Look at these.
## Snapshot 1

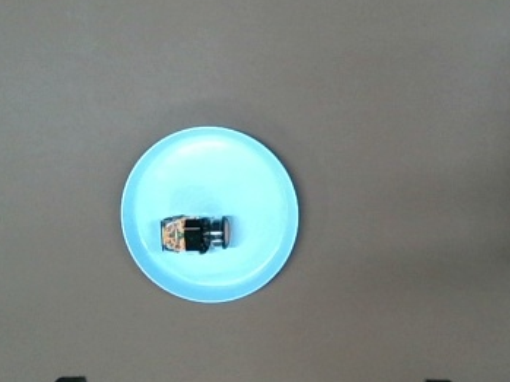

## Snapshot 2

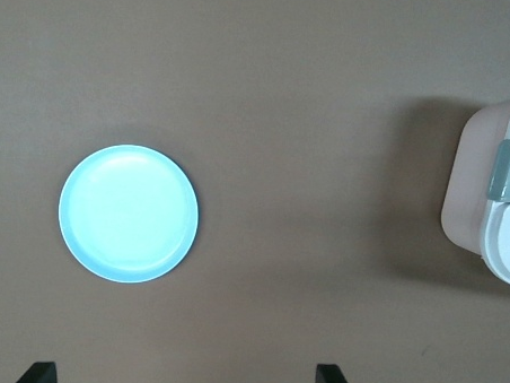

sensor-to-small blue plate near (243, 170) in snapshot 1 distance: 60cm.
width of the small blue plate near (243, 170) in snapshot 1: 19cm.
